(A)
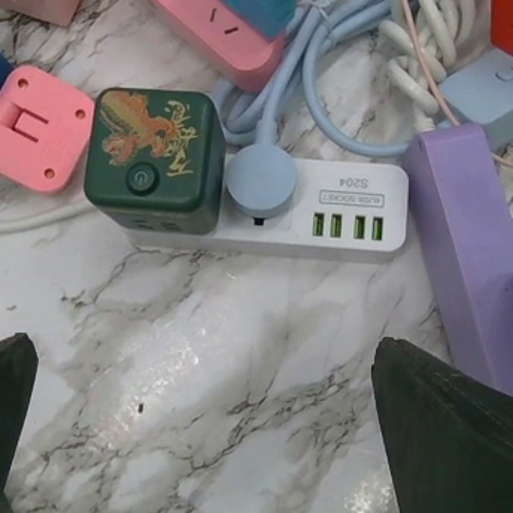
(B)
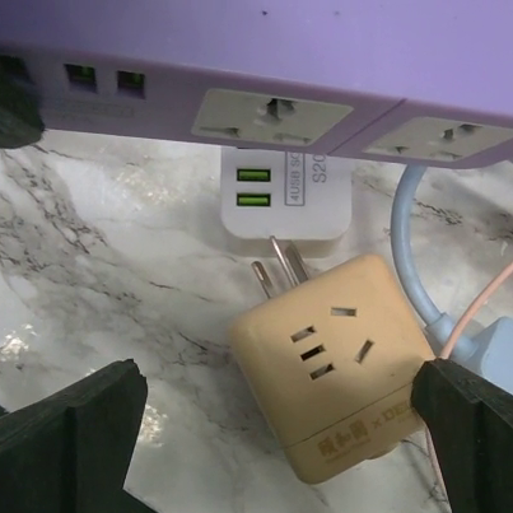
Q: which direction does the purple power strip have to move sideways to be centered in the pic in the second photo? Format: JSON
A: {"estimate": "right"}
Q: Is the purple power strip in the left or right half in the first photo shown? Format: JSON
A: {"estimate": "right"}
